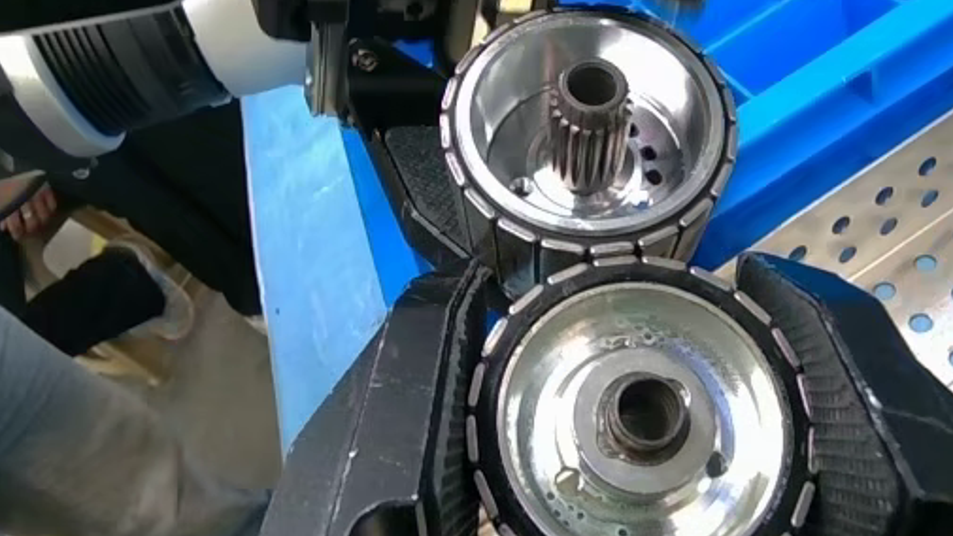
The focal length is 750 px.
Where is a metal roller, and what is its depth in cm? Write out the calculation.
Location: (587, 131)
Endpoints: (450, 171), (732, 110)
Size in the image = sqrt((732 - 450)**2 + (171 - 110)**2) = 289 px
True size ~ 3.5 cm
Depth = focal length * true size / size in the image = 750 * 3.5 / 289 = 9.1 cm
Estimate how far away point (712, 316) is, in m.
0.08
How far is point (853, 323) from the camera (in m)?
0.07
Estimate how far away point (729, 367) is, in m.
0.08
